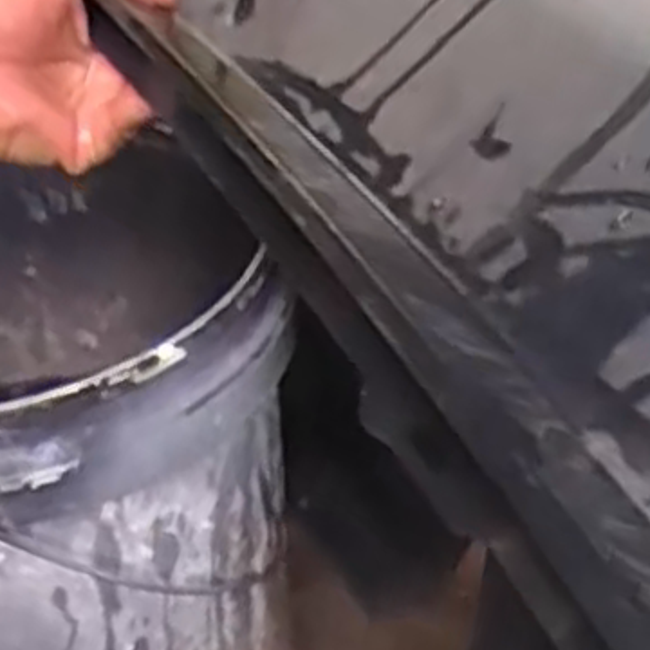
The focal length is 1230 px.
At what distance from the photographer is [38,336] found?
80.4 centimetres

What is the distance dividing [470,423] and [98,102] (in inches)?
11.16

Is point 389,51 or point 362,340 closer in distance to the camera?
point 362,340

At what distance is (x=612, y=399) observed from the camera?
29.2 centimetres

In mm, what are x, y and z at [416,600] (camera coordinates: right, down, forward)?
(52, 158, 698)

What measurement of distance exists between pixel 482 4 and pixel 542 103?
0.196ft

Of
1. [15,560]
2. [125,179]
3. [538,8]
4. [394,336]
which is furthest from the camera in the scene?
[125,179]

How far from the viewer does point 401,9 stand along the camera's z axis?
42.2cm

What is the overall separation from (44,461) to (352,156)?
0.202 meters

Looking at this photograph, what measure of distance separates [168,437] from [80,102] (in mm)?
146

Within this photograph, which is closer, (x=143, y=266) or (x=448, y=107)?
(x=448, y=107)

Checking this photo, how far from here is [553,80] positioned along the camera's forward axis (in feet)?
1.180

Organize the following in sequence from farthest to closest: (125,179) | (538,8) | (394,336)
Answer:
1. (125,179)
2. (538,8)
3. (394,336)

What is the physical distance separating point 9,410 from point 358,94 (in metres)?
0.200

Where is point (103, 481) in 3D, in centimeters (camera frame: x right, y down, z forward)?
(-9.5, 6.7, 52.1)

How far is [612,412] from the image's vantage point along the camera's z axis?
0.288m

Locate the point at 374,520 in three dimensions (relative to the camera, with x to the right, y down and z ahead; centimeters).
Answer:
(2.7, 10.9, 67.8)

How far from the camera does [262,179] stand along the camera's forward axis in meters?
0.361

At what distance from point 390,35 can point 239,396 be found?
20.3 centimetres

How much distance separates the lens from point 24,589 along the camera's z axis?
55.5 cm

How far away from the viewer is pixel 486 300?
1.080 ft

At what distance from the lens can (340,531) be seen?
0.717 meters

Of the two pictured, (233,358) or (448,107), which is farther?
(233,358)
